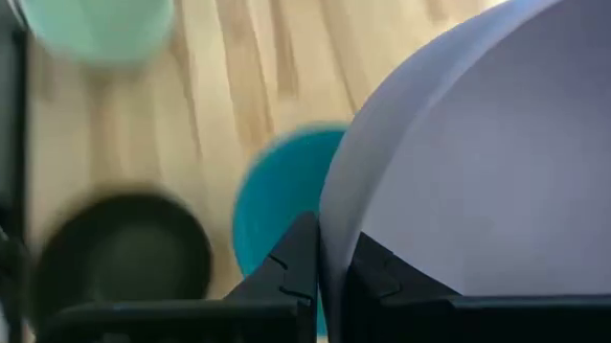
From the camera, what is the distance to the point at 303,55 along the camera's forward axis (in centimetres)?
43.4

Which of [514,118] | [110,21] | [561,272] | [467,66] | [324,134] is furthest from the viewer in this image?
[110,21]

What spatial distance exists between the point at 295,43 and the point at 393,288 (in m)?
0.420

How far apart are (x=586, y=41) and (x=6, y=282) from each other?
43.9 cm

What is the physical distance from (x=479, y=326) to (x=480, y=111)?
9.5cm

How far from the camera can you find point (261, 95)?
0.413 m

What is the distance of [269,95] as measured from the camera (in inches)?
16.30

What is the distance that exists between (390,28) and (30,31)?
0.461m

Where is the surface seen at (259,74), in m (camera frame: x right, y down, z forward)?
(-0.057, -0.120, 0.421)

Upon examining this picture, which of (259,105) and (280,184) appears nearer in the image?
(280,184)

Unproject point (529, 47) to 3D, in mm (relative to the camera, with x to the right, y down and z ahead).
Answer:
(69, -38, 105)

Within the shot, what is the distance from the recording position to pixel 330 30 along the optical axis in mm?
449

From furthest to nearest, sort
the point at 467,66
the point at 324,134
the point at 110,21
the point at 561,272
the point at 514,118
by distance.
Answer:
the point at 110,21
the point at 324,134
the point at 561,272
the point at 514,118
the point at 467,66

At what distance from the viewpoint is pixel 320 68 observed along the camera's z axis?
431 mm

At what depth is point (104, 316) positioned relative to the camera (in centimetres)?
3.3

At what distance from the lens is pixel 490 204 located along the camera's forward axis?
133mm

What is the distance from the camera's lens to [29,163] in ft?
1.198

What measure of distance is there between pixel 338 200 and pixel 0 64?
506 millimetres

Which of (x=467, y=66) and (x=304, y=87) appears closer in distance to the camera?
(x=467, y=66)

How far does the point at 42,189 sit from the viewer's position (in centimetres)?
35.8

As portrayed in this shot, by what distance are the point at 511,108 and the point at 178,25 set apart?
0.426 m

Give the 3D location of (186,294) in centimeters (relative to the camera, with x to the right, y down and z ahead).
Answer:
(-11.2, 11.5, 31.7)

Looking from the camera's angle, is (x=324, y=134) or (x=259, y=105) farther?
(x=259, y=105)
